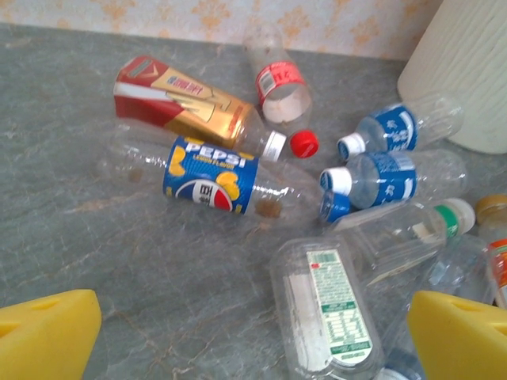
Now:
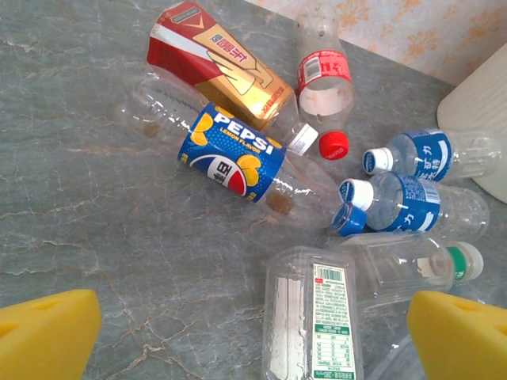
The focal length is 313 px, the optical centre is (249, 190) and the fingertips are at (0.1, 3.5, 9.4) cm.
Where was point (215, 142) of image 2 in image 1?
[191, 169]
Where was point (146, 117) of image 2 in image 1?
[125, 165]
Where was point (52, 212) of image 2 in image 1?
[62, 270]
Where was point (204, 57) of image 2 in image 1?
[165, 99]
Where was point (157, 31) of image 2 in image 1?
[118, 88]
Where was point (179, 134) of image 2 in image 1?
[159, 172]
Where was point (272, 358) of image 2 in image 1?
[297, 353]
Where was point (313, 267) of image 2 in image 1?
[307, 256]
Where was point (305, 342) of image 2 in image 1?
[316, 325]
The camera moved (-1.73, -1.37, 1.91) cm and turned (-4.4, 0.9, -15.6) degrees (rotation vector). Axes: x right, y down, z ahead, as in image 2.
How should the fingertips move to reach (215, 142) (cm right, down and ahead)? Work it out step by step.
Match in image 1: (191, 169)
Lens distortion: small
Without the rotation = (191, 169) rotated by (4.4, -0.9, 15.6) degrees = (197, 129)
Disparity in x = 197 - 215 = -18 px
Pixels from centre = 197 - 249 = -52 px
Depth = (focal length * move right - pixels from centre * move ahead) / disparity = (313 * (-1.73) - (-52) * 1.91) / (-18) = (-541.49 - (-99.32)) / (-18) = -442.17 / (-18) = 24.6 cm
Right of the camera = (x - centre x) * depth / focal length = (215 - 249) * 24.6 / 313 = -2.7 cm
Down from the camera = (y - centre y) * depth / focal length = (142 - 190) * 24.6 / 313 = -3.8 cm
From the fingertips = (right, down, depth) - fingertips = (-2.7, -3.8, 24.6) - (0.1, 3.5, 9.4) = (-2.8, -7.3, 15.2) cm
Is that point where the fingertips would close? no
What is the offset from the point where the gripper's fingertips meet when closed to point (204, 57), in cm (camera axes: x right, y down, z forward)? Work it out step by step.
Match in image 1: (165, 99)
Lens distortion: small
Without the rotation = (165, 99) rotated by (4.4, -0.9, 15.6) degrees = (189, 51)
Disparity in x = 189 - 204 = -15 px
Pixels from centre = 189 - 249 = -60 px
Depth = (focal length * move right - pixels from centre * move ahead) / disparity = (313 * (-1.73) - (-60) * 1.91) / (-15) = (-541.49 - (-114.6)) / (-15) = -426.89 / (-15) = 28.5 cm
Right of the camera = (x - centre x) * depth / focal length = (204 - 249) * 28.5 / 313 = -4.1 cm
Down from the camera = (y - centre y) * depth / focal length = (57 - 190) * 28.5 / 313 = -12.1 cm
From the fingertips = (right, down, depth) - fingertips = (-4.1, -12.1, 28.5) - (0.1, 3.5, 9.4) = (-4.2, -15.6, 19.1) cm
Is that point where the fingertips would close? no
